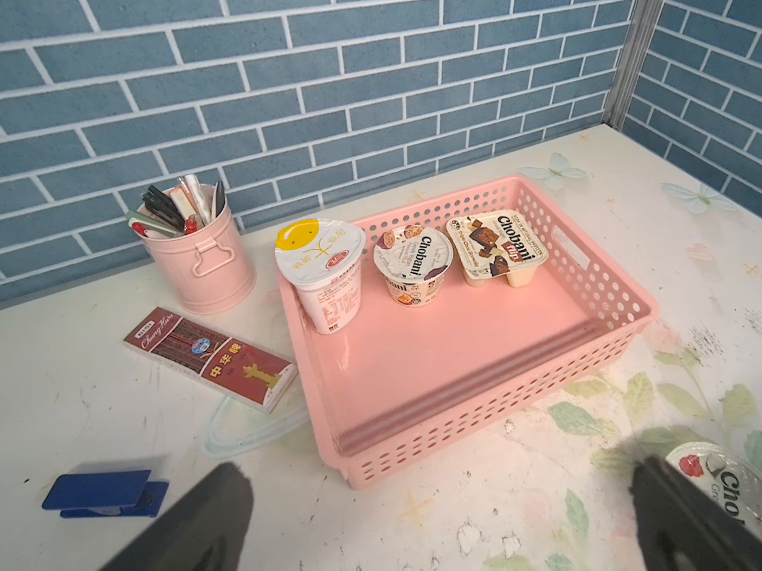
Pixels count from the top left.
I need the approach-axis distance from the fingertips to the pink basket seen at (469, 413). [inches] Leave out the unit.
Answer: 7.3
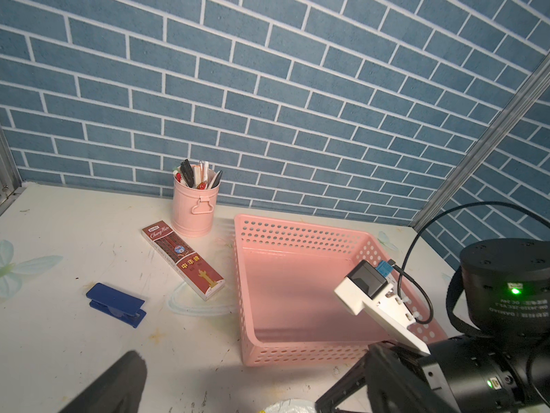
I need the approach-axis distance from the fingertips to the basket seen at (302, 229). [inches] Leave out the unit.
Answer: 15.0
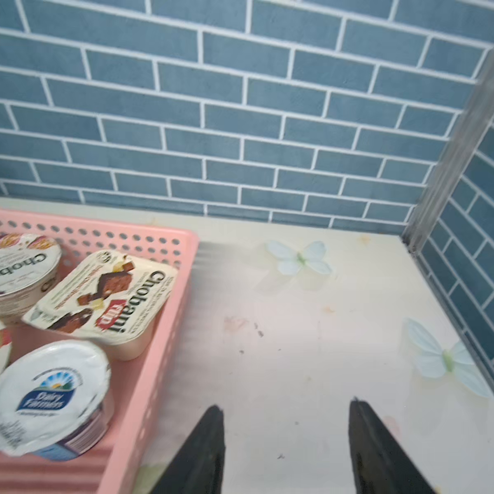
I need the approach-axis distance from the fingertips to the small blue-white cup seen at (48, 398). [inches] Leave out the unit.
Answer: 2.9
